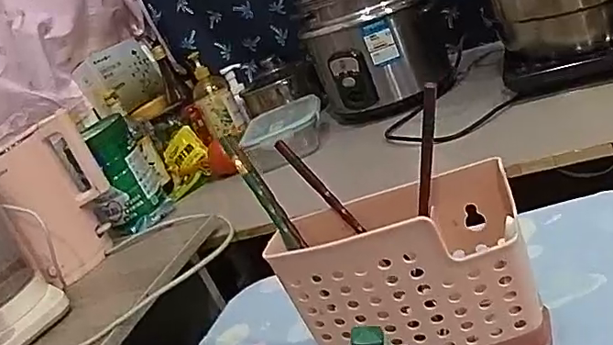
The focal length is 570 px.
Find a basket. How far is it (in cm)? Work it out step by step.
Pixel: (412, 293)
Endpoints: (305, 324), (527, 252)
Size in the image = sqrt((527 - 305)^2 + (324 - 252)^2) = 233 px
True size: about 18.2 cm
Depth = focal length * true size / size in the image = 570 * 18.2 / 233 = 44.5 cm
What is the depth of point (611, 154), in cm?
62.5
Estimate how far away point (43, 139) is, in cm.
77.6
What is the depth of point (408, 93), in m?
0.98
